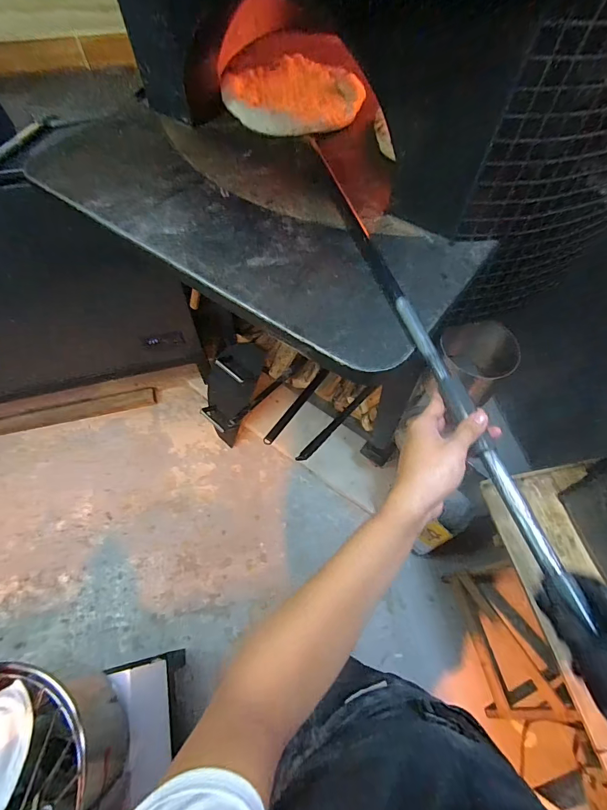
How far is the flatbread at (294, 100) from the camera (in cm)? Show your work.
Edges: (222, 101), (365, 89)
True span ≈ 30.6 cm
Span in pixels = √((365 − 222)² + (101 − 89)²) = 144 px
Focal length ≈ 390 px
Distance from the camera = focal length × true span / span in pixels = 390 × 30.6 / 144 = 82.9 cm
